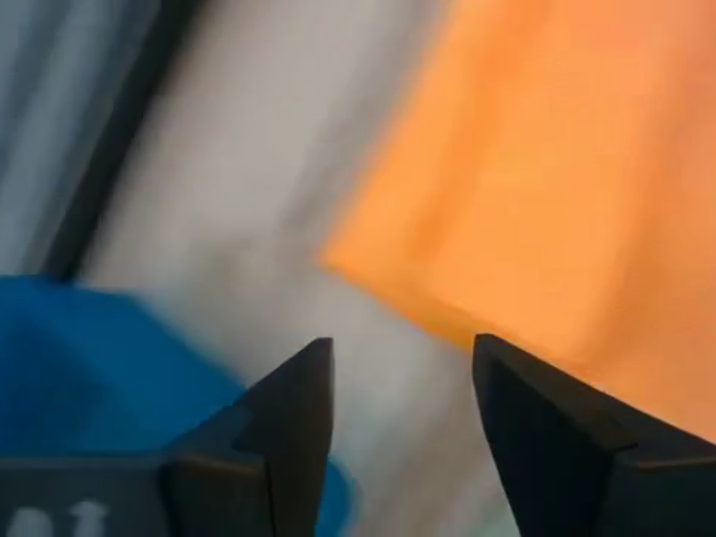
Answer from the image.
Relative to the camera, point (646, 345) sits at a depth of 171 mm.
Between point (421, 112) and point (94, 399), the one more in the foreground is point (421, 112).
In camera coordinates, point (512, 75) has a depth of 186 mm.
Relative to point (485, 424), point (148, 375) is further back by 97 mm.
